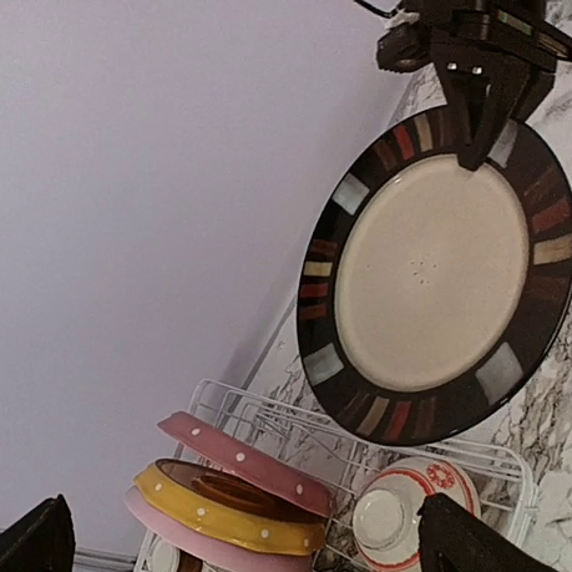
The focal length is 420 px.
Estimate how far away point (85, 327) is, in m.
0.556
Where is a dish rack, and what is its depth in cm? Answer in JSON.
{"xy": [298, 435], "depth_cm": 49.8}
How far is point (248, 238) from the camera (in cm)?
59.6
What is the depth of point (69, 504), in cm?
63.5
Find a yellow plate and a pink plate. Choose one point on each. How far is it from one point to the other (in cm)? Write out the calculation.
Yellow plate: at (214, 504), depth ~ 30.2 cm
Pink plate: at (256, 467), depth ~ 30.5 cm
Gap in the image plane ~ 4.4 cm
Depth gap = 30.5 - 30.2 = 0.3 cm
Straight-line distance = sqrt(gap in the image plane**2 + depth gap**2) = sqrt(4.4**2 + 0.3**2) = 4.4 cm
